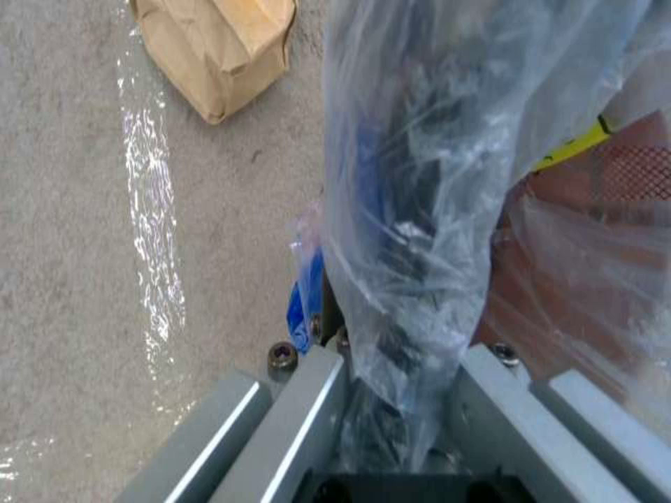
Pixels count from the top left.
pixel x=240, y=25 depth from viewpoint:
28.4 centimetres
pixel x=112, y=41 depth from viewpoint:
33.3 centimetres
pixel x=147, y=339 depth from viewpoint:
35.2 centimetres
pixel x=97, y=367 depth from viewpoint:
34.2 centimetres
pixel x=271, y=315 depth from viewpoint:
38.3 centimetres
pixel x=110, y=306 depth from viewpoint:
34.2 centimetres
